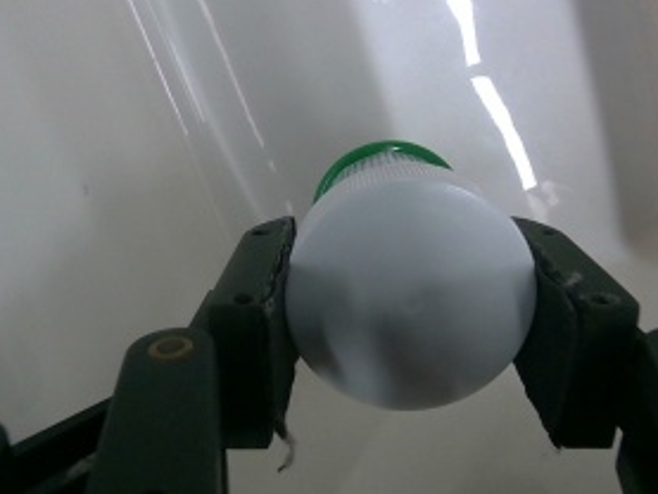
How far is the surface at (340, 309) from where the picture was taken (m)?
0.085 meters

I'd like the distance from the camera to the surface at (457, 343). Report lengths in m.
0.084 meters

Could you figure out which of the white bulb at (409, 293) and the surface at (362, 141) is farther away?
The surface at (362, 141)

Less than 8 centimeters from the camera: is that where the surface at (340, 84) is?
No

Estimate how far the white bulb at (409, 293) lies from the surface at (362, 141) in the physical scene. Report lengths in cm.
9.6 centimeters

